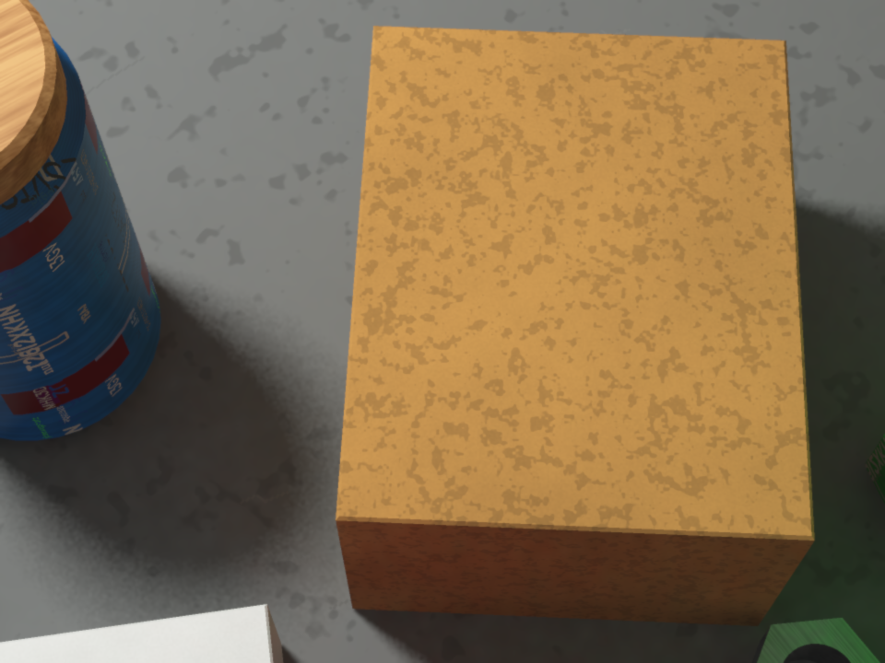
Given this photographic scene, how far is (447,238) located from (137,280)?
89 millimetres

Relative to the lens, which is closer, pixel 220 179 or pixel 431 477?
pixel 431 477

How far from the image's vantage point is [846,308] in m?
0.47

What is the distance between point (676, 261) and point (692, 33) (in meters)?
0.14

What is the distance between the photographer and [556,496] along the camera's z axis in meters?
0.37

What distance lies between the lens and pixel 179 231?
48.4 cm

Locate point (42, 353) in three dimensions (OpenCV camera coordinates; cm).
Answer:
(-10.0, 0.5, 40.5)

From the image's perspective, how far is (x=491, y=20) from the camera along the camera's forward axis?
51.7 centimetres

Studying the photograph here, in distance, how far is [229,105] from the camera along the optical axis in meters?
0.50

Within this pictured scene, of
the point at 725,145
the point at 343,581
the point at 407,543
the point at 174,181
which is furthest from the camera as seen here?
the point at 174,181

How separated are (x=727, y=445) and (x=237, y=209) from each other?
0.598 feet

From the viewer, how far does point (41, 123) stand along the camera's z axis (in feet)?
1.14

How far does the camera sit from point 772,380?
0.38m

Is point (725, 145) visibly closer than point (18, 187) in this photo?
No

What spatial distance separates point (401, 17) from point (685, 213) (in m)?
0.16

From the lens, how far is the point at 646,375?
38.1cm

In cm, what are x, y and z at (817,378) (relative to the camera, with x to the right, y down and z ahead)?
(10.7, 1.3, 46.3)
